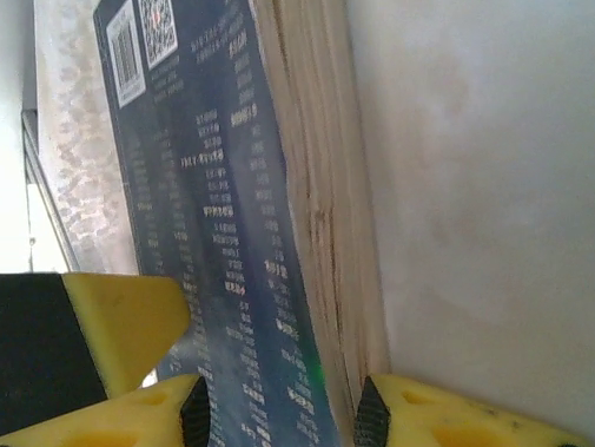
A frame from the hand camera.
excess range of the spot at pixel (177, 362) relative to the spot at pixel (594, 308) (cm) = 9.9
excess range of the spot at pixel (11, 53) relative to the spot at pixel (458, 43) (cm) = 30.4
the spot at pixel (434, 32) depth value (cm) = 7.6
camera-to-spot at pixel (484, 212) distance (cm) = 7.5
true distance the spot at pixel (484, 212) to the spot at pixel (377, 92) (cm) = 3.0
